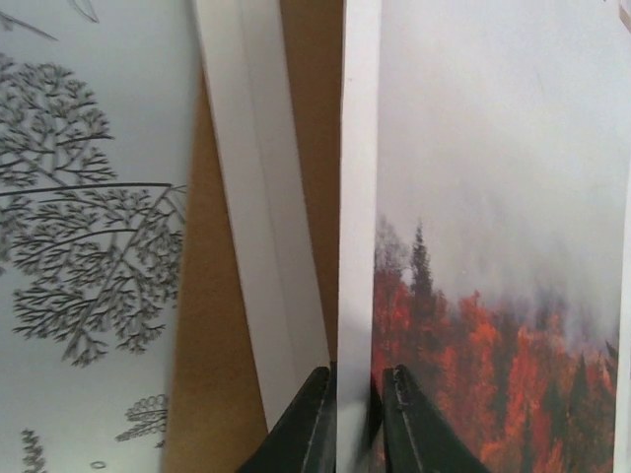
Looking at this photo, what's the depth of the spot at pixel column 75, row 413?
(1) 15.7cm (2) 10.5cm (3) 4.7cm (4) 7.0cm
(2)
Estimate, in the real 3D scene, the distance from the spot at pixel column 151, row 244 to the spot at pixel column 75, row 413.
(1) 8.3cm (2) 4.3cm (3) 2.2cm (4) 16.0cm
(2)
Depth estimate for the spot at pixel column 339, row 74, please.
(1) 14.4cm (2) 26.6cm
(1)
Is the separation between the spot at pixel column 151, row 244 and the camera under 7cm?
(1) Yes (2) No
(2)
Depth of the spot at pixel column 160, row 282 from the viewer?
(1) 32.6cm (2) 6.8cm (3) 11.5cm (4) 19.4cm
(3)
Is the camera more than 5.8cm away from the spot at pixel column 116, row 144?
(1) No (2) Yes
(2)
